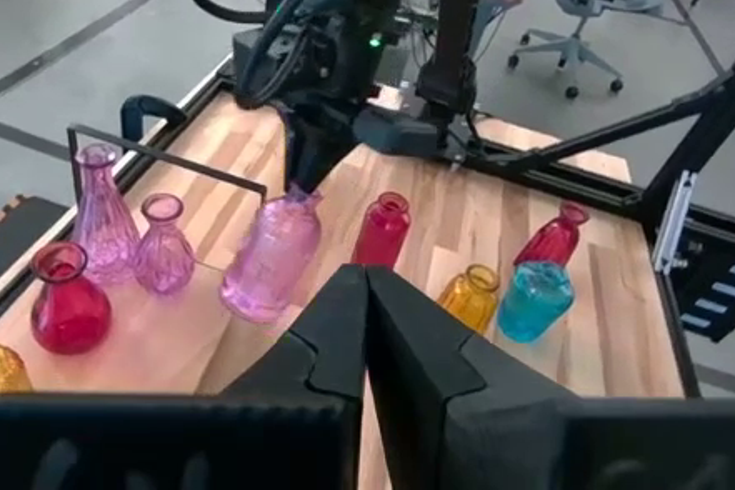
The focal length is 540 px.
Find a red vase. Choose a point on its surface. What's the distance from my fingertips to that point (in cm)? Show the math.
Where the fingertips would meet: at (370, 288), depth: about 11.0 cm
Red vase: at (70, 309), depth: about 45.8 cm
Ahead = object depth - fingertip depth = 45.8 - 11.0 = 34.8 cm
Right of the fingertips: about -22.2 cm
Down from the fingertips: about 7.9 cm
Distance = sqrt(ahead^2 + right^2 + down^2) = sqrt(34.8^2 + (-22.2)^2 + 7.9^2) = 42.0 cm
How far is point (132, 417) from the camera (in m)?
0.034
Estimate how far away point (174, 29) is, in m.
2.866
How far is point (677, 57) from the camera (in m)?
3.893
